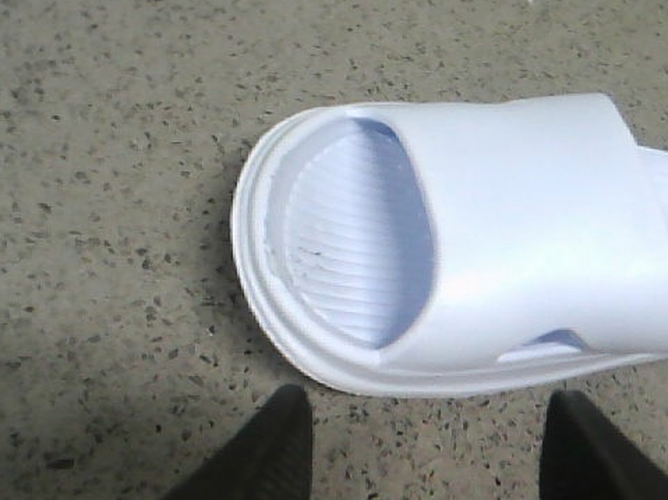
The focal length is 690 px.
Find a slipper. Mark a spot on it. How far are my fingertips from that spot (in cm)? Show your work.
Where the fingertips would meet: at (432, 436), depth ≈ 11.6 cm
Slipper: at (431, 248), depth ≈ 19.0 cm
Ahead = object depth - fingertip depth = 19.0 - 11.6 = 7.4 cm
Right of the fingertips ≈ 0.0 cm
Down from the fingertips ≈ -3.1 cm
Total distance = √(ahead² + right² + down²) = √(7.4² + 0.0² + (-3.1)²) = 8.0 cm
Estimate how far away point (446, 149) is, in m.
0.200
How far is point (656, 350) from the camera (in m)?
0.212
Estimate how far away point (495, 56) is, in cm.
29.8
